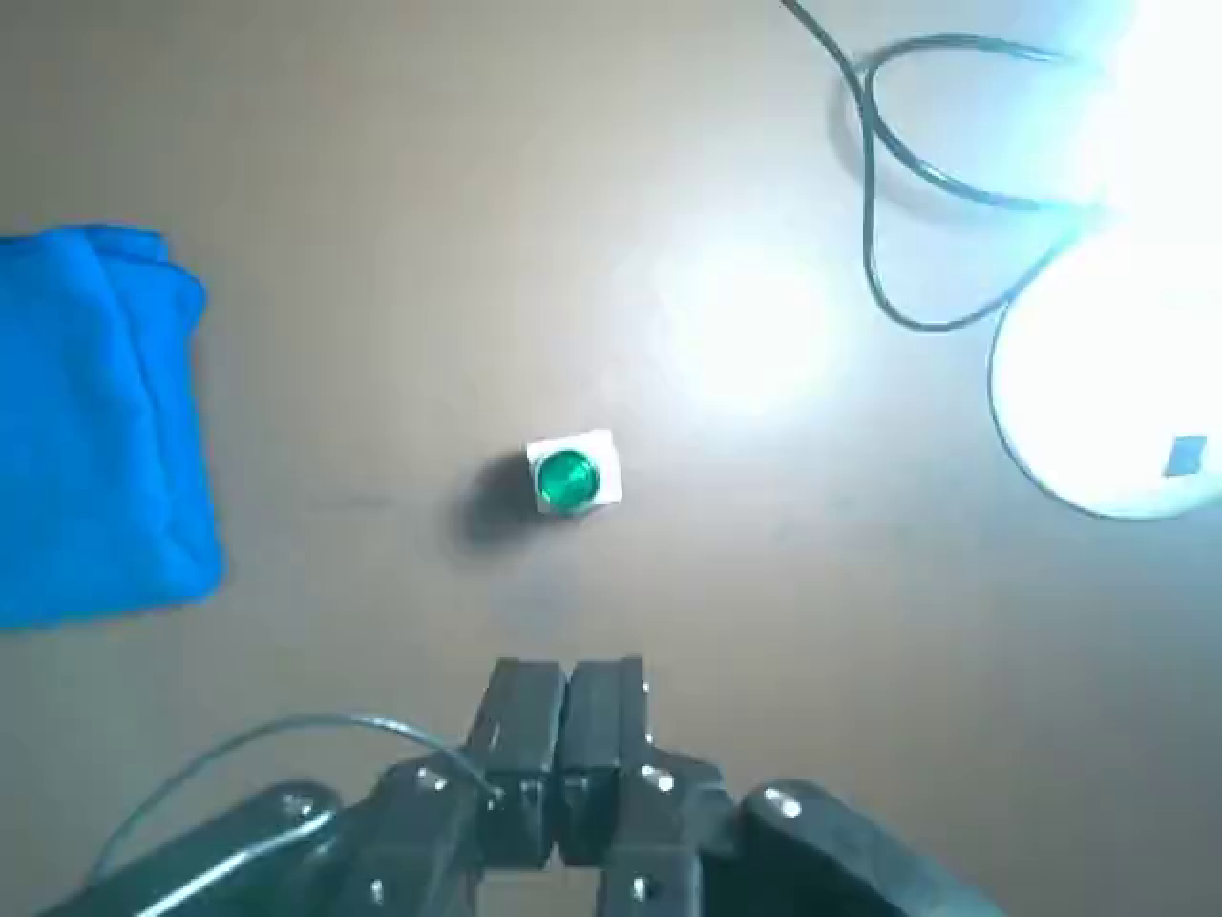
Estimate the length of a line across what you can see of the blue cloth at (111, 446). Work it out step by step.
Real size ≈ 17.9 cm
Opposite edges: (111, 226), (111, 614)
Apparent size = 614 - 226 = 388 px
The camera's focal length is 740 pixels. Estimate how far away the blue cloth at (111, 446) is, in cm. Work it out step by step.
Distance = focal length × real size / apparent size = 740 × 17.9 / 388 = 34.1 cm
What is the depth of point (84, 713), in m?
0.373
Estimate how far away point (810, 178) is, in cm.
34.6
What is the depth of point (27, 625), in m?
0.369
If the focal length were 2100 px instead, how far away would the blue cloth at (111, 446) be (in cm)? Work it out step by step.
Distance = focal length × real size / apparent size = 2100 × 17.9 / 388 = 96.9 cm
